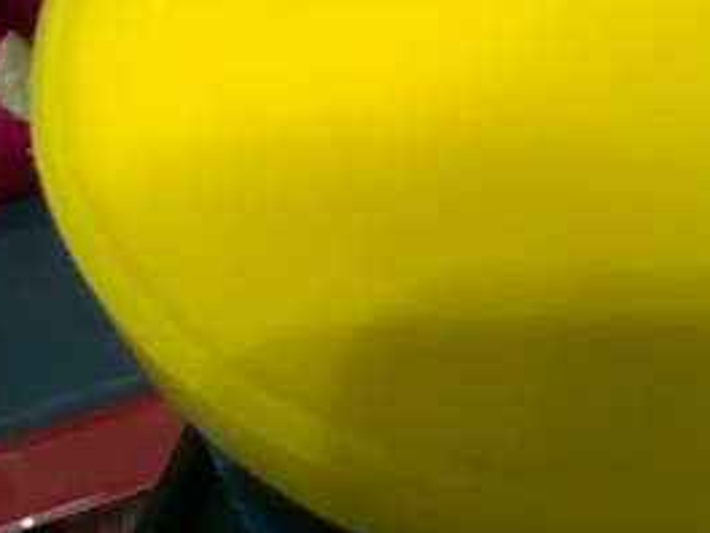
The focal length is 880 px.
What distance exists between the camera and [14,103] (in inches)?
17.73

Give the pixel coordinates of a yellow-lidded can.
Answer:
[595, 203]

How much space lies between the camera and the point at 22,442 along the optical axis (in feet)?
1.140

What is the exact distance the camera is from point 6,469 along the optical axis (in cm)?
34.6

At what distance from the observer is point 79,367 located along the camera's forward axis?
0.371 m

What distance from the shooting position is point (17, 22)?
1.521 ft

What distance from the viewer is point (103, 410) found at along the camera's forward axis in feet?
1.150

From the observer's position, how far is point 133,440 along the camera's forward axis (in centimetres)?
35.1

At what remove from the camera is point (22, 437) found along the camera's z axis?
348 millimetres
